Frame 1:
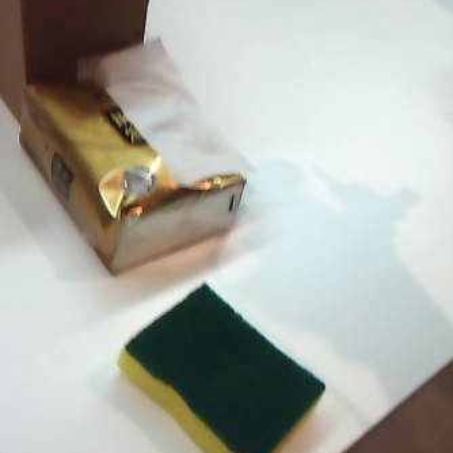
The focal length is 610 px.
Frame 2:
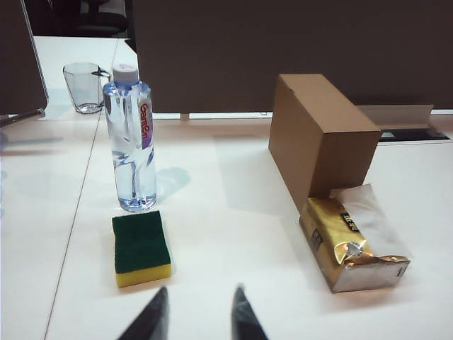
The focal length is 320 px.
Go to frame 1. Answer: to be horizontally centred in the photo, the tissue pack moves right.
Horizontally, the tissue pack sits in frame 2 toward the right.
